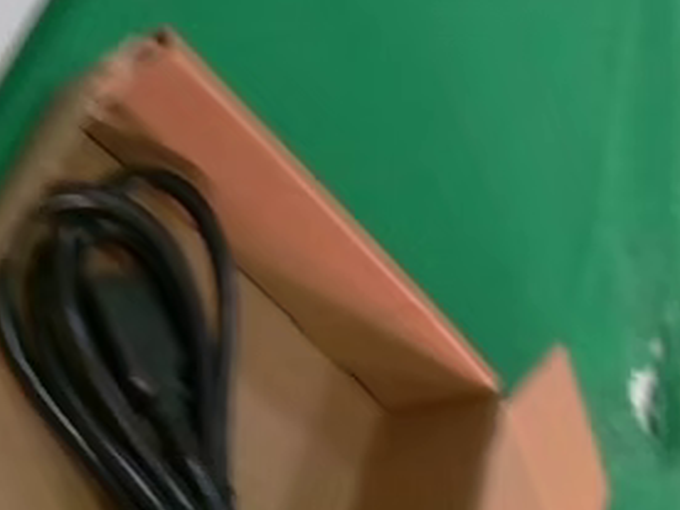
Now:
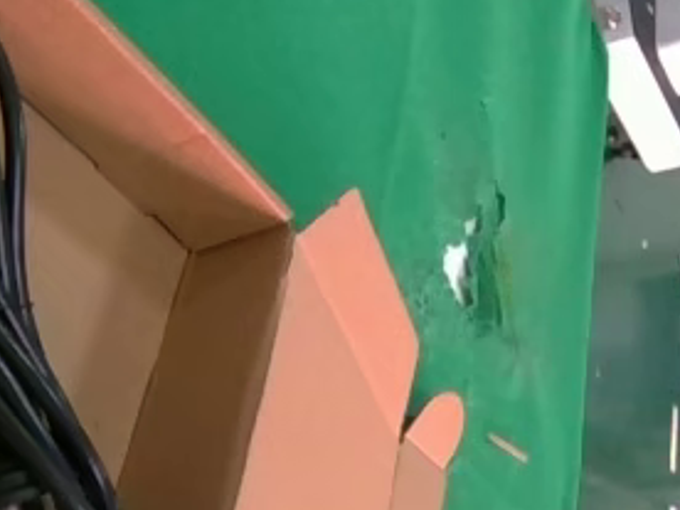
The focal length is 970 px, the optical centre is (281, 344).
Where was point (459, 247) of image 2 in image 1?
[645, 372]
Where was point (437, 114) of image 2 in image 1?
[627, 230]
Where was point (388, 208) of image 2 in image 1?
[575, 335]
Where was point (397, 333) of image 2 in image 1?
[589, 483]
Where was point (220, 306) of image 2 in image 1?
[417, 476]
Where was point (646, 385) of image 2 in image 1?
out of view
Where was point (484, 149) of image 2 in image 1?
[673, 262]
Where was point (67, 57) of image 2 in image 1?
[282, 228]
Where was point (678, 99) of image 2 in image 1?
out of view
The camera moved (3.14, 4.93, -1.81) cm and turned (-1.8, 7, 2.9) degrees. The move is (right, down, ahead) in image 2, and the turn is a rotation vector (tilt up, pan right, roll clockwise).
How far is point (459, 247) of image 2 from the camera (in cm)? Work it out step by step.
In image 1: (645, 372)
Lens distortion: small
Corrected for the turn = (645, 372) rotated by (1.8, -7, -2.9) degrees = (515, 326)
Shift in y = 326 - 247 = 79 px
Pixels from centre = 326 - 344 = -18 px
Depth = (focal length * move down - pixels from centre * move ahead) / shift = (970 * 4.93 - (-18) * (-1.81)) / 79 = (4782.1 - 32.58) / 79 = 4749.52 / 79 = 60.1 cm
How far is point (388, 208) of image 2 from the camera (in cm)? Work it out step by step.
In image 1: (575, 335)
Lens distortion: small
Corrected for the turn = (575, 335) rotated by (1.8, -7, -2.9) degrees = (448, 294)
Shift in y = 294 - 208 = 86 px
Pixels from centre = 294 - 344 = -50 px
Depth = (focal length * move down - pixels from centre * move ahead) / shift = (970 * 4.93 - (-50) * (-1.81)) / 86 = (4782.1 - 90.5) / 86 = 4691.6 / 86 = 54.6 cm
